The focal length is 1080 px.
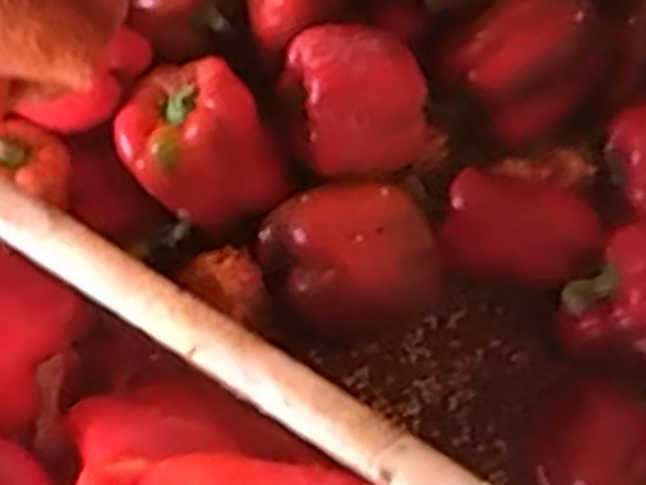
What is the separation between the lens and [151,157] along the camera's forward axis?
65.1 centimetres

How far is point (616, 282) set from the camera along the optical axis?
0.69 meters

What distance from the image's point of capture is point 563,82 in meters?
0.78

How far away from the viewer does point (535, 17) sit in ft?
2.37

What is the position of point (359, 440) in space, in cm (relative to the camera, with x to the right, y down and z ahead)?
(1.0, 5.9, 32.7)

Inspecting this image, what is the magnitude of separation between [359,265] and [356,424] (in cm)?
34.7

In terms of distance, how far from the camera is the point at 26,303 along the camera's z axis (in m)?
0.42

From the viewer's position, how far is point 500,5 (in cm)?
72.0

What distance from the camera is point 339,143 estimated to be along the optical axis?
2.222 ft

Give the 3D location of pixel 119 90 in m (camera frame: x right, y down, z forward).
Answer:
(-0.128, -0.095, 0.671)

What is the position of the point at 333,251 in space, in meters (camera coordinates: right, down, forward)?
(0.005, 0.006, 0.668)

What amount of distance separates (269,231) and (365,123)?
8.9cm

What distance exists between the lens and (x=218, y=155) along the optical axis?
0.65 m

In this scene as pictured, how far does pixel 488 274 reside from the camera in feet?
2.40

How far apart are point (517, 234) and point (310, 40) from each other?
179 millimetres
